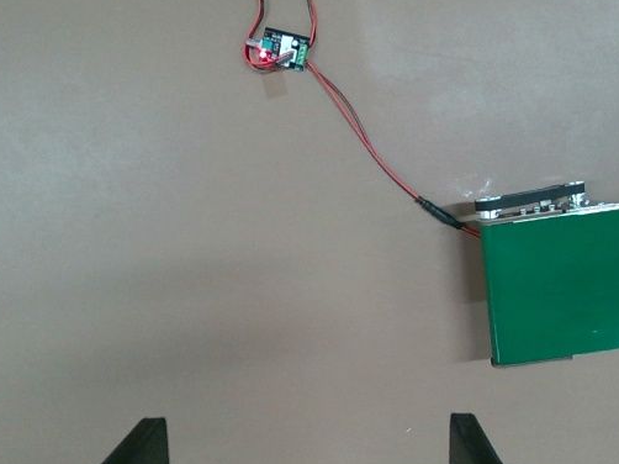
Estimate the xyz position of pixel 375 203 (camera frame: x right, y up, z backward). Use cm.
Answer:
(7.5, 3.3, -54.0)

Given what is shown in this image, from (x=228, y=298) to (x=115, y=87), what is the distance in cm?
26.6

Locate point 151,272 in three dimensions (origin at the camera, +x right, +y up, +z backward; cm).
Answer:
(-18.4, -4.7, -57.0)

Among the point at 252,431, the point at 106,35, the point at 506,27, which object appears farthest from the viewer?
the point at 252,431

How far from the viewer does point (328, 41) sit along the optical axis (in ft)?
1.70

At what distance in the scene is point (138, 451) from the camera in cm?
13.0

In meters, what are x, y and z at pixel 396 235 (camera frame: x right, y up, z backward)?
(0.100, -0.004, -0.543)

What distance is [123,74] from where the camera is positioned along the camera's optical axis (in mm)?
540

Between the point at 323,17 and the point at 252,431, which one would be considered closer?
the point at 323,17

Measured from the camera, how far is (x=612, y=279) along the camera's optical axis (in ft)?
1.51

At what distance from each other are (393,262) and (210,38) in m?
0.32

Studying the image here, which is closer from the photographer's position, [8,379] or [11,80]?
[11,80]

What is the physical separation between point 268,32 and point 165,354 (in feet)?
1.27

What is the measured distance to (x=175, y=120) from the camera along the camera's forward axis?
54.3 centimetres

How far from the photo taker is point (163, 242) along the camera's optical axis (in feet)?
1.85

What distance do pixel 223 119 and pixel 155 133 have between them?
0.256ft

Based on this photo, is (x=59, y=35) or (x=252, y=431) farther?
(x=252, y=431)

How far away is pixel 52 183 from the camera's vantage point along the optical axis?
22.18 inches

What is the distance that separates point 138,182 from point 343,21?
28.8 centimetres

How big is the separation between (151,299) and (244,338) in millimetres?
120

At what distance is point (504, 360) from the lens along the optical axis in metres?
0.48

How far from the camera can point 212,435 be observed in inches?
23.38

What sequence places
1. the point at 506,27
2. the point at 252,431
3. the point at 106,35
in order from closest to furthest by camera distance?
the point at 506,27 → the point at 106,35 → the point at 252,431
